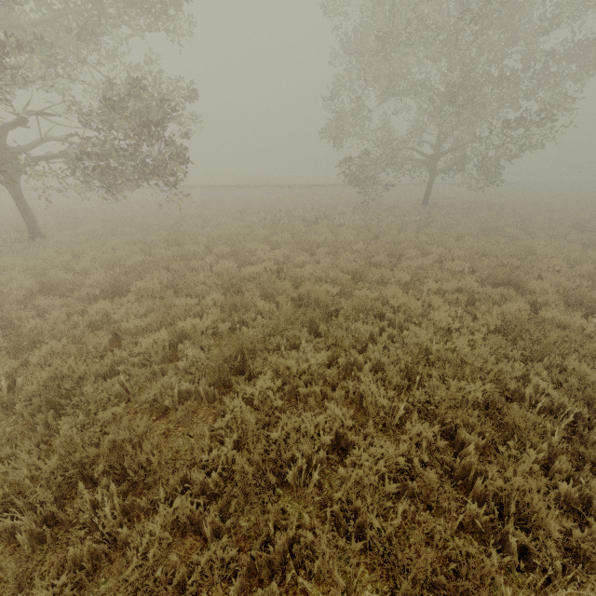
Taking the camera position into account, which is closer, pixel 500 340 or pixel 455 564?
pixel 455 564

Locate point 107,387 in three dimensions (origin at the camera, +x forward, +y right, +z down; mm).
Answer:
(4316, -2758, 1302)

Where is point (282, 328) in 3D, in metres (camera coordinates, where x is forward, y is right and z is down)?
(5.87, -0.30, 0.60)

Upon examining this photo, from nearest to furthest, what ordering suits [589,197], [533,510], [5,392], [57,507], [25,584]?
[25,584] → [533,510] → [57,507] → [5,392] → [589,197]

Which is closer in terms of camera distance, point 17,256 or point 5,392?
point 5,392

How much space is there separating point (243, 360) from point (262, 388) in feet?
3.49

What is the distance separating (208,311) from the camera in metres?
7.04

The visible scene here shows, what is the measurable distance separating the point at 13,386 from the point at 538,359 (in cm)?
879

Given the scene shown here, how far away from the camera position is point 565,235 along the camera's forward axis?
14.5m

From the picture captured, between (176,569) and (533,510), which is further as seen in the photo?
(533,510)

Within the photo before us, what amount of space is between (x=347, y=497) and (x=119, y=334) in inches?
197

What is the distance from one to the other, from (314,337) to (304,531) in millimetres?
3626

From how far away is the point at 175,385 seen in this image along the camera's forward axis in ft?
14.4

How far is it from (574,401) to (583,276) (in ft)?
23.6

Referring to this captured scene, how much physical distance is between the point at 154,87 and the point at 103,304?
415 inches

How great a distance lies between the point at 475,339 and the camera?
6039 mm

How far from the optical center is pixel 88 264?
8555 millimetres

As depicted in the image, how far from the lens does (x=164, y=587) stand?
102 inches

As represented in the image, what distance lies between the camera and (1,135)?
1027 centimetres

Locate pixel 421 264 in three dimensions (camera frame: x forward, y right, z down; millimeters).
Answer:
(9711, 4021, -1108)

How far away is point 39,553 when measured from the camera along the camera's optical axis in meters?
2.80

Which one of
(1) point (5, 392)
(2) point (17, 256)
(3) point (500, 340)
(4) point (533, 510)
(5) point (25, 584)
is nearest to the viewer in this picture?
(5) point (25, 584)

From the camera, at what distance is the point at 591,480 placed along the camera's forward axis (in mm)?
3379
